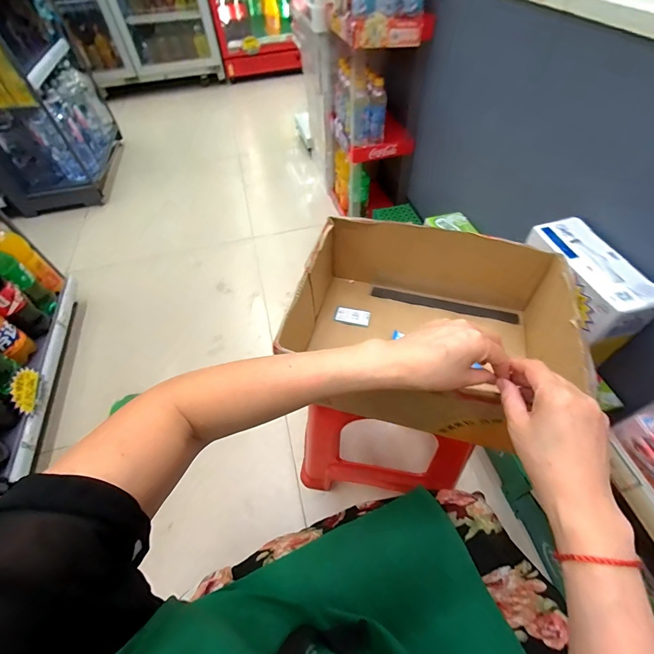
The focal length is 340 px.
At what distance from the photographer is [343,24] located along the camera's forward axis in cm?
105.4

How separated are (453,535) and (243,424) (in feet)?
1.033

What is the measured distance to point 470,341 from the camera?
311 mm

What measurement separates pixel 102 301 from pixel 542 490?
154.5cm

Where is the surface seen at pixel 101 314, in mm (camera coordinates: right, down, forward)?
(-890, -48, 1335)

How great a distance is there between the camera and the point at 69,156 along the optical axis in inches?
63.46

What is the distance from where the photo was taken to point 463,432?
45.3cm

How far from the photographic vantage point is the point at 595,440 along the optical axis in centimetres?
26.2

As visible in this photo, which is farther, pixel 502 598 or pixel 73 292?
pixel 73 292

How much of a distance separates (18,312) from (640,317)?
1.511 metres

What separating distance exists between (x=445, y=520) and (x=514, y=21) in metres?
1.047

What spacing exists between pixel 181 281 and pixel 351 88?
0.996m

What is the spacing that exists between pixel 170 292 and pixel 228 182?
32.87 inches

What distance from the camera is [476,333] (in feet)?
1.037

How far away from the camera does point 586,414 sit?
0.268 metres

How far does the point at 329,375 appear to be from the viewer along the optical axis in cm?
30.4

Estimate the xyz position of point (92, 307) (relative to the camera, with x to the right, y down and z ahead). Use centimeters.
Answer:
(-92.2, -7.5, 133.2)

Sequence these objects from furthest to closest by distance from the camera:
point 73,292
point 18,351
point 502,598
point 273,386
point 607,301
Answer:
point 73,292 → point 18,351 → point 607,301 → point 502,598 → point 273,386

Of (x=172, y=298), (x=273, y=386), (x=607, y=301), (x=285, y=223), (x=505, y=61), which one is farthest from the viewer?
(x=285, y=223)

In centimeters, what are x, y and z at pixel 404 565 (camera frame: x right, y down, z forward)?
(9.9, 30.3, 43.1)

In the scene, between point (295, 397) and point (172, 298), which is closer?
point (295, 397)

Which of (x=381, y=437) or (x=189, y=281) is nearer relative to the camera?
(x=381, y=437)

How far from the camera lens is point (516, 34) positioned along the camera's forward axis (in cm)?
78.6
